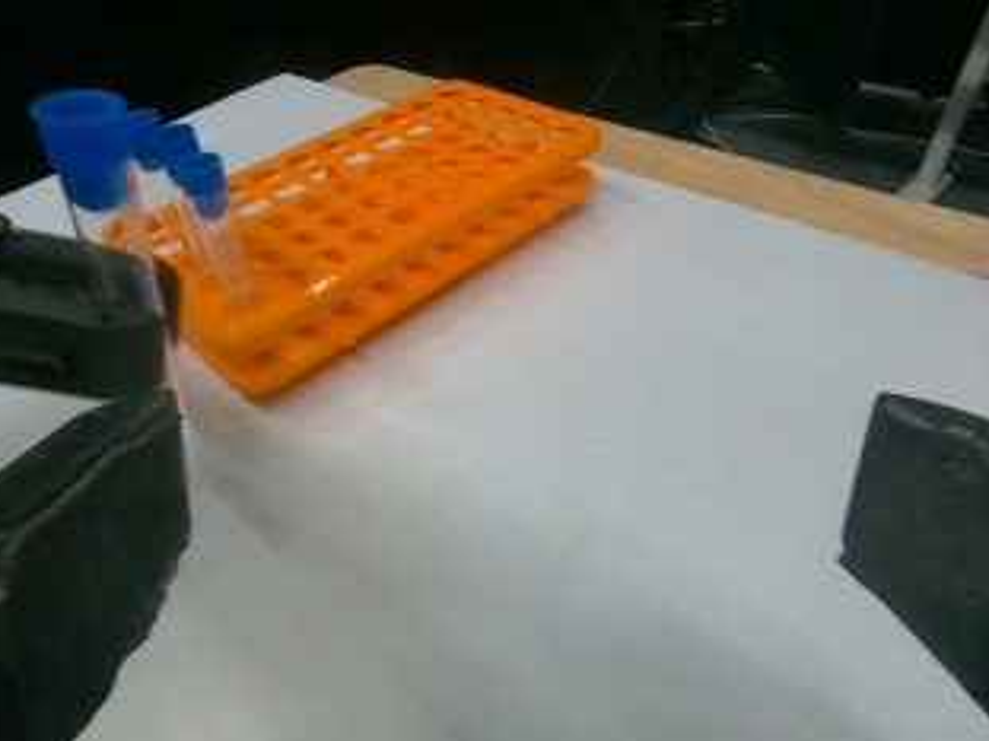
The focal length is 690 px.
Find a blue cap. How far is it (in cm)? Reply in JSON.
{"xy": [77, 116], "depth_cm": 12.8}
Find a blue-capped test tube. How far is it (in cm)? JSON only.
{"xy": [198, 170], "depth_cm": 24.0}
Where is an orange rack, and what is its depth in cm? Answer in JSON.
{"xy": [376, 211], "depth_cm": 33.0}
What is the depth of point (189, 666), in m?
0.23
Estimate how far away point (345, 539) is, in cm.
25.6
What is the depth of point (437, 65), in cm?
159.4
